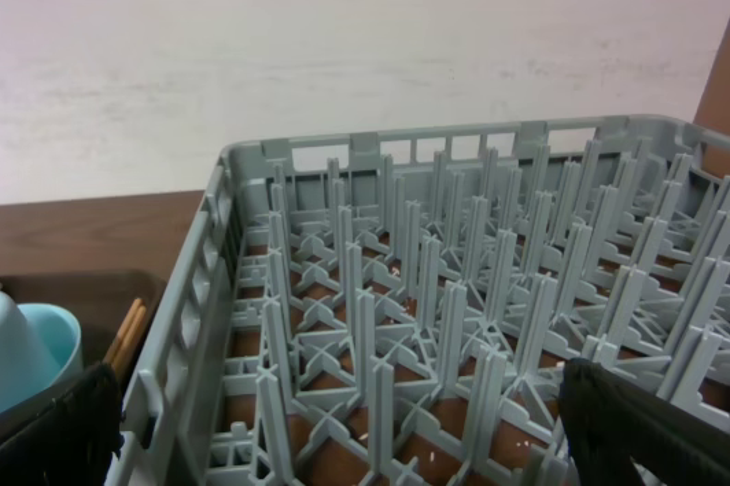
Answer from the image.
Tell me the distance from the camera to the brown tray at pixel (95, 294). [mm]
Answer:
Measured from the camera, the brown tray is 412 mm away.
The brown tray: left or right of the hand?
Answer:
In this image, the brown tray sits on the gripper's left.
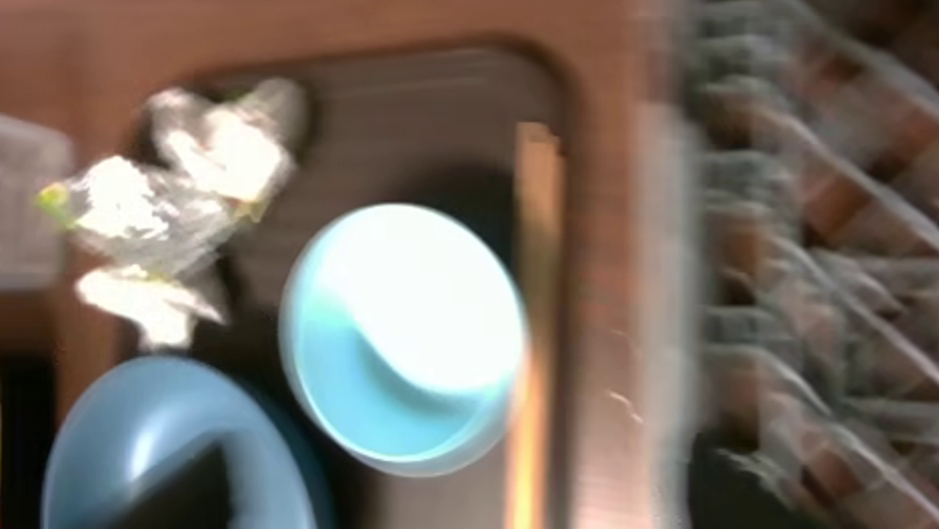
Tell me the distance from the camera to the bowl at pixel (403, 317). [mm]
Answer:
Measured from the camera, the bowl at pixel (403, 317) is 343 mm away.
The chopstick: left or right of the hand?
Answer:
In this image, the chopstick sits on the gripper's right.
